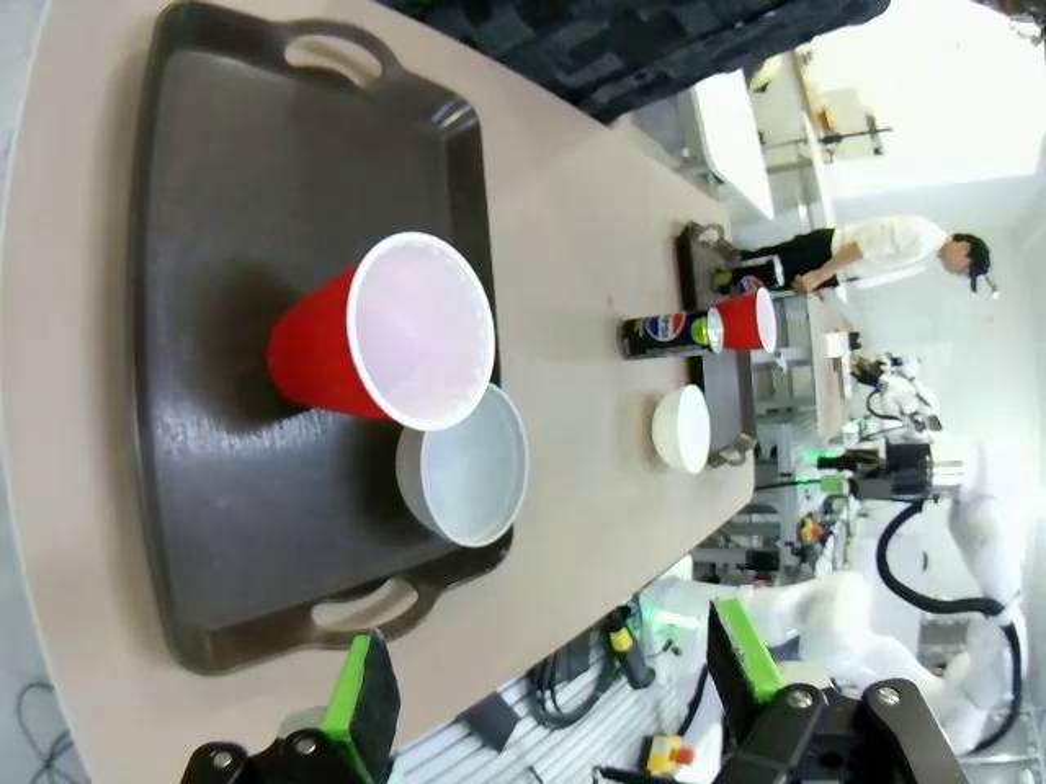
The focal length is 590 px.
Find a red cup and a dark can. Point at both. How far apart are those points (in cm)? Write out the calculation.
Red cup: at (749, 322), depth ~ 64.0 cm
Dark can: at (670, 334), depth ~ 65.8 cm
Gap across the image ~ 9.2 cm
Depth gap = 65.8 - 64.0 = 1.8 cm
Straight-line distance = sqrt(gap across the image**2 + depth gap**2) = sqrt(9.2**2 + 1.8**2) = 9.4 cm
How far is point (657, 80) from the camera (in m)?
0.63
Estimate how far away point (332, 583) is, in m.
0.38
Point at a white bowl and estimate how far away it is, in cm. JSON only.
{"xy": [463, 474], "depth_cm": 44.2}
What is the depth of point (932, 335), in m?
3.55
